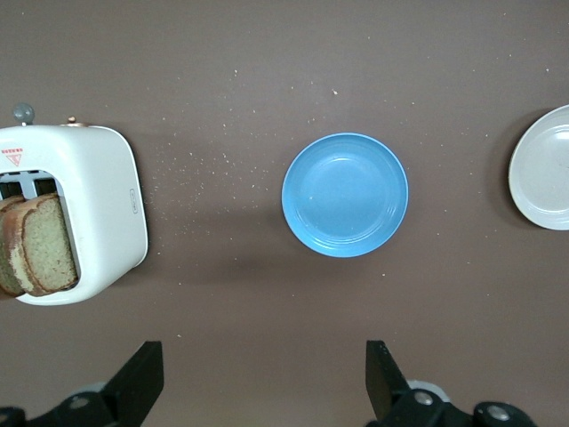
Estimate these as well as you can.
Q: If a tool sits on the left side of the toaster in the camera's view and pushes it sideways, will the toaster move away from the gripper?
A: no
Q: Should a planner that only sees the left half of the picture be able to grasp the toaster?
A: yes
